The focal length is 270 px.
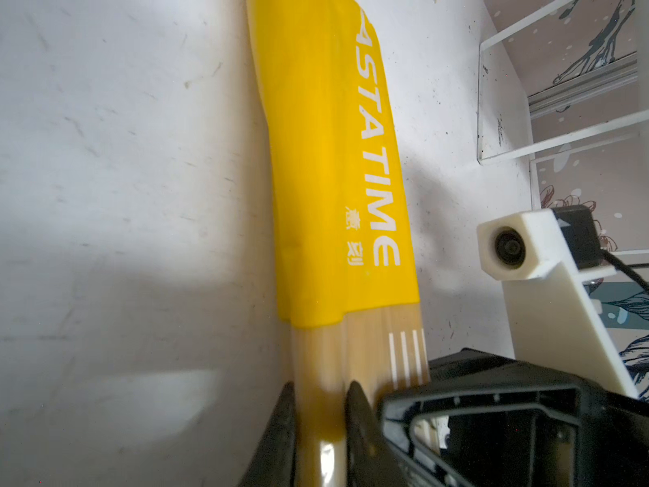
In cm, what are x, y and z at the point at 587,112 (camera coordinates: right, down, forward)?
(61.5, -28.6, 64.2)

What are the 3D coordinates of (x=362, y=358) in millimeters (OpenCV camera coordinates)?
(14, 40, 104)

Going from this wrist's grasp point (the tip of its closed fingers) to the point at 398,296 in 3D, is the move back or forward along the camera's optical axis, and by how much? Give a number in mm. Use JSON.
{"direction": "forward", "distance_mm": 27}

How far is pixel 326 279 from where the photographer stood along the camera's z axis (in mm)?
92

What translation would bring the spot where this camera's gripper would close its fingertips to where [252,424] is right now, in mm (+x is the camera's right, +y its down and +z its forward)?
(-25, 15, 9)

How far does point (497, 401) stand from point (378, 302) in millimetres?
59

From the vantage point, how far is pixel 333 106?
105 mm

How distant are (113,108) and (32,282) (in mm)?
50

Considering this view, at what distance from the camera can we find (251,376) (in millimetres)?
105

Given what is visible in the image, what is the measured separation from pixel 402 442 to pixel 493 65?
0.556 m

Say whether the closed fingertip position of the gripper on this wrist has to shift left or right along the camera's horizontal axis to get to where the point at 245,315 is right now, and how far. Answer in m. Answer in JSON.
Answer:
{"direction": "left", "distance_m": 0.028}

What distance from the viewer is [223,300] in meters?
0.100

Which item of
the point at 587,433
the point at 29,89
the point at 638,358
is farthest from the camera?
the point at 638,358

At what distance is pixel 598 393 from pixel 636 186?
715 millimetres

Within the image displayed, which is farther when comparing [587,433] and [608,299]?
[608,299]

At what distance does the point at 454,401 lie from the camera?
0.362ft

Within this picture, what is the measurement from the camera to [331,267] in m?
0.094

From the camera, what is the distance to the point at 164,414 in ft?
0.277

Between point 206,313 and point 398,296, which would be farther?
point 398,296

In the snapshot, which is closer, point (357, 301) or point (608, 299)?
point (357, 301)

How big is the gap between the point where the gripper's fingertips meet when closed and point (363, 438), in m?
0.029

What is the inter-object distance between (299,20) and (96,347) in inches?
4.71

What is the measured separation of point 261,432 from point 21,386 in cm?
7.3

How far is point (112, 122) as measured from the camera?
8.0 cm

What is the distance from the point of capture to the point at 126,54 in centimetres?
8.4

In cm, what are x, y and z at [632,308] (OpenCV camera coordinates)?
(60.2, 11.8, 54.7)

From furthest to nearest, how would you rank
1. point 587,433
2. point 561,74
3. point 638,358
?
1. point 561,74
2. point 638,358
3. point 587,433
